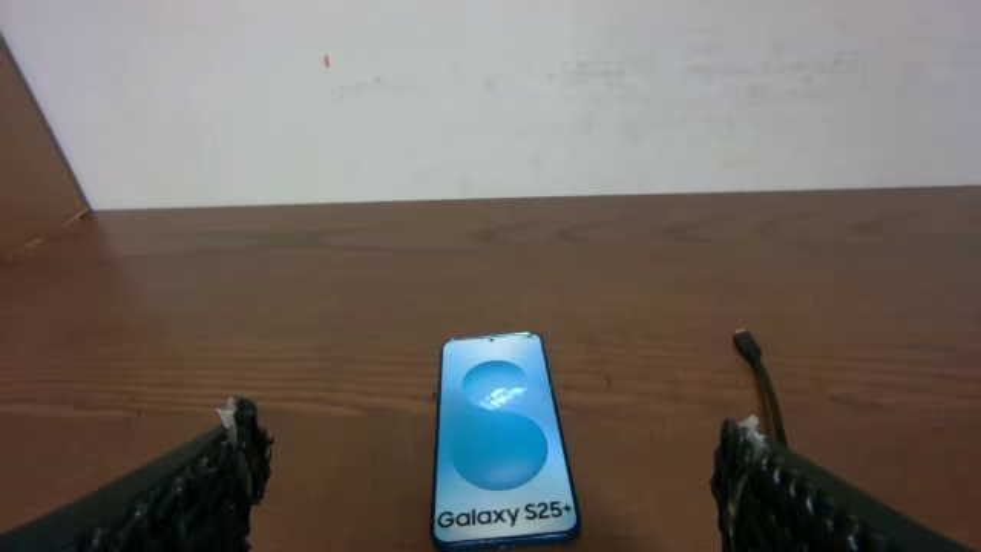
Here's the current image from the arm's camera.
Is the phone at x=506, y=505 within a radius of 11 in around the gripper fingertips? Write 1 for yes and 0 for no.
1
